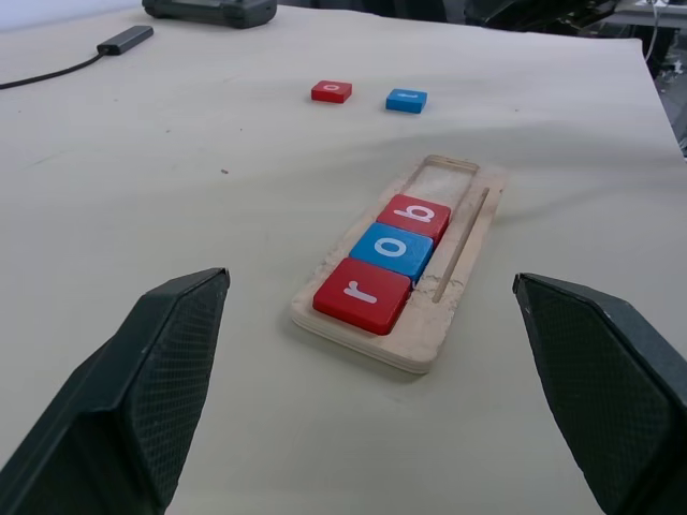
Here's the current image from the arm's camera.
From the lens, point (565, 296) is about 0.08m away.
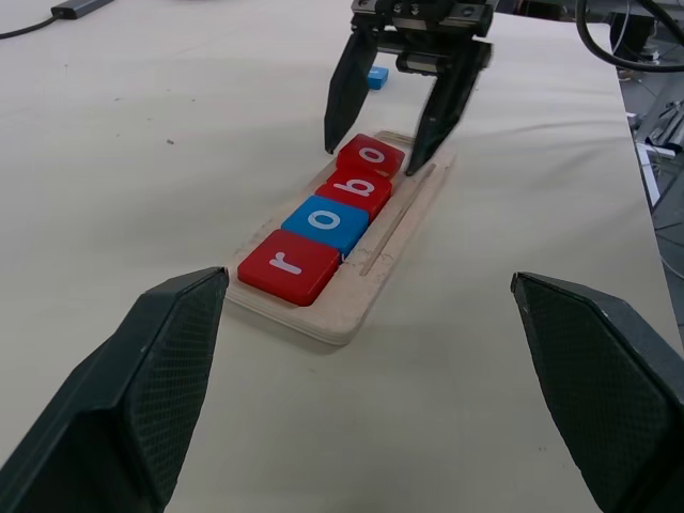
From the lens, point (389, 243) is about 0.17m away.
